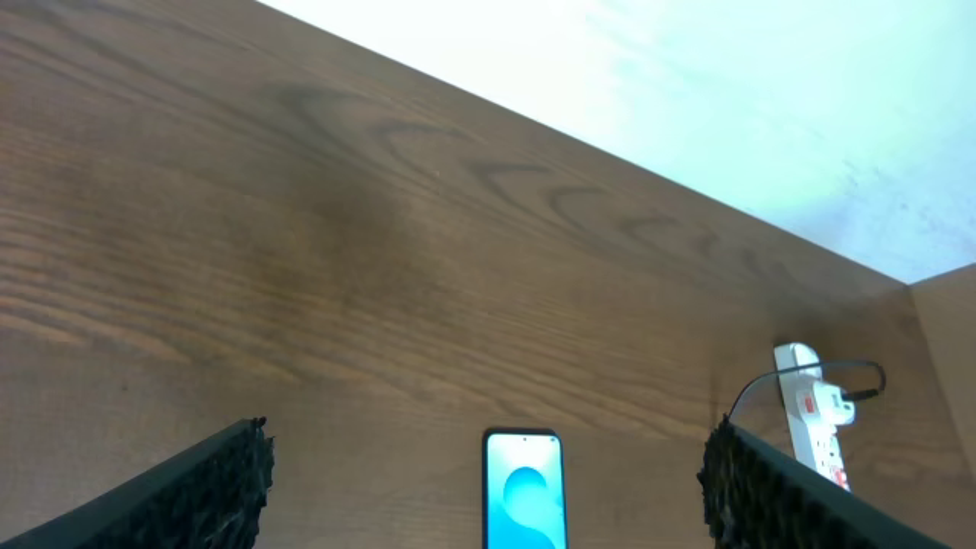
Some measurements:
1. How should the jaws travel relative to themselves to get to the phone? Round it.
right 1in; down 11in; forward 8in
